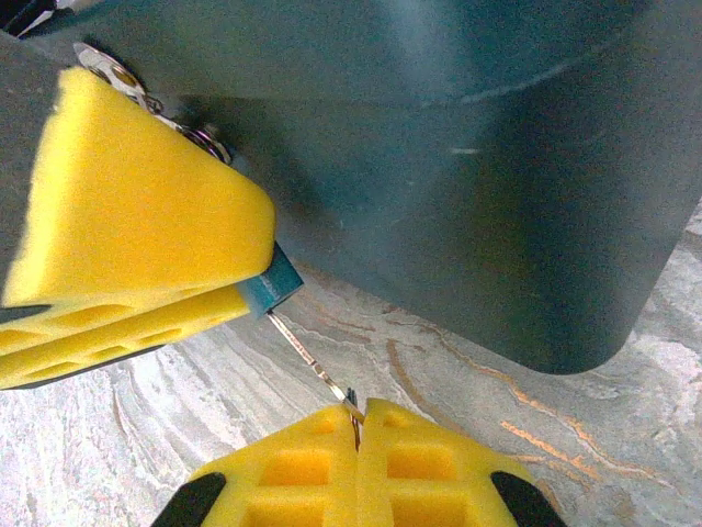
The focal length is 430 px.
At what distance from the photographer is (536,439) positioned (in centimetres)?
10.1

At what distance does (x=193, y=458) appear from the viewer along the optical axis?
0.151m

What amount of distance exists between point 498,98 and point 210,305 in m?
0.072

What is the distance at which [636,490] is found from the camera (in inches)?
3.46

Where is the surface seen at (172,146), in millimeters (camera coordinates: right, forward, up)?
(-28, 67, 19)

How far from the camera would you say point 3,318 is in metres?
0.053

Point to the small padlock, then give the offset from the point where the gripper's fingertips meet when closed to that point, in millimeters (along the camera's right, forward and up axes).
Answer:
(282, 288), offset (-15, -9, 31)

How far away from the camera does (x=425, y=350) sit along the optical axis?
124mm

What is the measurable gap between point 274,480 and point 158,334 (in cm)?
4.6

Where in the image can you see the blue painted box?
(461, 165)

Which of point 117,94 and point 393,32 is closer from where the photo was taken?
point 393,32

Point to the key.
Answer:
(296, 342)

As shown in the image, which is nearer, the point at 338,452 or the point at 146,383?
the point at 338,452

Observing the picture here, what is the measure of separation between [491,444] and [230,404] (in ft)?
0.300

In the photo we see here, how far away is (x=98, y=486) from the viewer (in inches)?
6.64

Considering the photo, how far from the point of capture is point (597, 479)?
3.62 inches

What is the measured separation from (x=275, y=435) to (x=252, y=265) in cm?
3.1

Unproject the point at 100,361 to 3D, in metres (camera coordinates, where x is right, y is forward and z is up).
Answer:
(-0.058, 0.097, -0.022)

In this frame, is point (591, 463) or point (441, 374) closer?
point (591, 463)

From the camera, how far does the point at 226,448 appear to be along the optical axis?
0.145 metres
